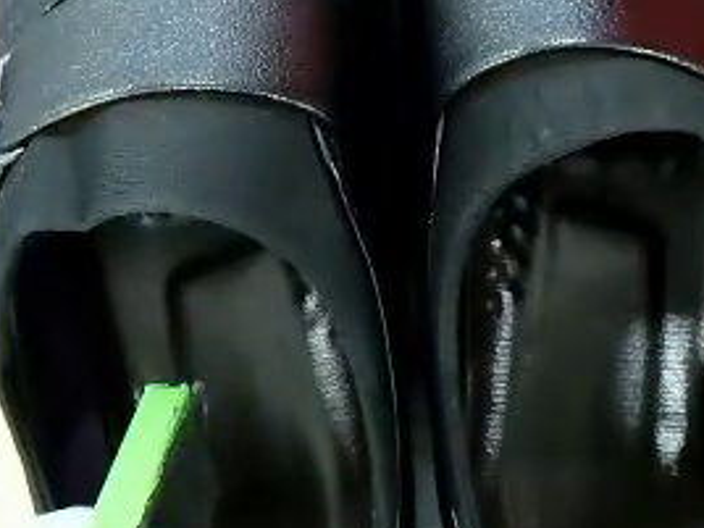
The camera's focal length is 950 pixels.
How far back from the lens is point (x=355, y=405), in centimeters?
13.5cm

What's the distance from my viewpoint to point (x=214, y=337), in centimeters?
14.0cm

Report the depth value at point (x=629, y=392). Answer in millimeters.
137mm

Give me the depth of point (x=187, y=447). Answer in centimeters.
13.2cm

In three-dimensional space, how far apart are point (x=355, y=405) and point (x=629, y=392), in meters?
0.040m

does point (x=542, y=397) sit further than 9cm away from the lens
yes

